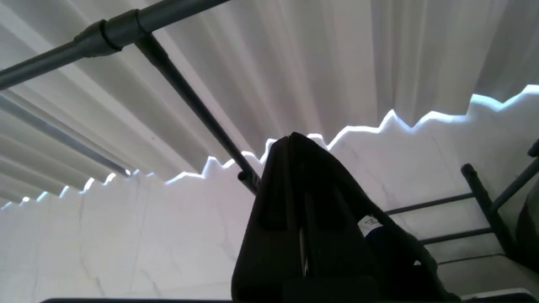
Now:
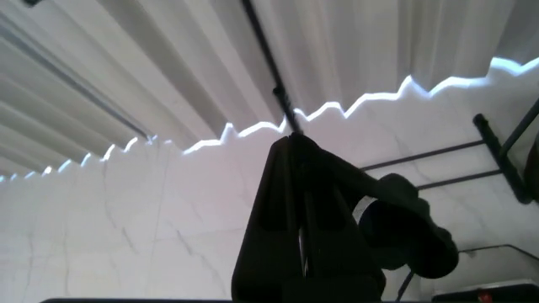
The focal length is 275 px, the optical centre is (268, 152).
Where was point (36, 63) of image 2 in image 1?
out of view
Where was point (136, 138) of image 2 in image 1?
[116, 172]
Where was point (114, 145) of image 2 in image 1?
[93, 179]
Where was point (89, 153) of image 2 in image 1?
[68, 186]
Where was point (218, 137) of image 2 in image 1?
[199, 171]
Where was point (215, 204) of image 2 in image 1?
[195, 247]
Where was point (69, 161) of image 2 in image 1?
[47, 192]
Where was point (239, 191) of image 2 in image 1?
[220, 234]
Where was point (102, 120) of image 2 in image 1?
[77, 158]
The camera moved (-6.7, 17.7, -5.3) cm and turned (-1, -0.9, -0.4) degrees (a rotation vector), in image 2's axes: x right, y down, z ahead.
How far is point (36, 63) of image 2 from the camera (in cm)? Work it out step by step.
Match in image 1: out of view, so can't triangulate
Depth ≈ 113.3 cm
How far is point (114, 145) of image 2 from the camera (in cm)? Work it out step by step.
Match in image 1: (93, 179)
Lens distortion: small
With the camera's turn undone = (93, 179) rotated by (1, 0.9, 0.4) degrees = (99, 173)
Disparity in y = 173 − 145 = 28 px
Pixels from centre = 173 − 152 = 21 px
Depth = (focal length × move down − pixels from centre × move ahead) ÷ disparity = (275 × 17.7 − 21 × (-5.3)) ÷ 28 = (4867.5 − (-111.3)) ÷ 28 = 4978.8 ÷ 28 = 177.8 cm
